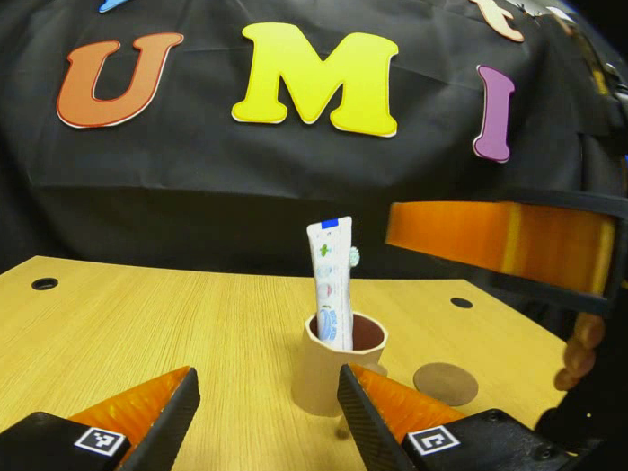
Is it the case that the beige cup at pixel (322, 373) is closer to the camera than the wooden desk at pixel (106, 328)?
Yes.
is the white toothpaste tube at pixel (331, 280) more distant from the lens than the round brown coaster at pixel (446, 383)
No.
distance camera point (443, 298)
Tell me briefly.
About 0.548 m.
what depth is point (105, 246) at
Answer in a sentence.
Its depth is about 0.470 m.
What depth would a depth sensor at the camera report for point (307, 78)? Answer in a sentence.
It's roughly 0.496 m from the lens.
Point (365, 102) vs point (182, 377): is the first one nearer the camera?
No.
For this image, determine the depth of point (95, 390). Tell me briefly.
Roughly 0.171 m from the viewpoint.
